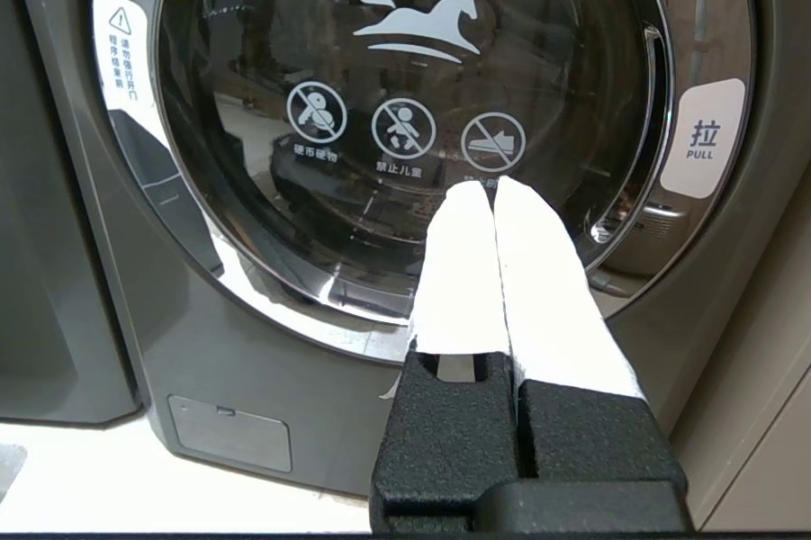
| the white pull label @ (x=711, y=106) span | 9.4 cm. |
| the white pull label @ (x=711, y=106) camera distance | 44.4 cm. |
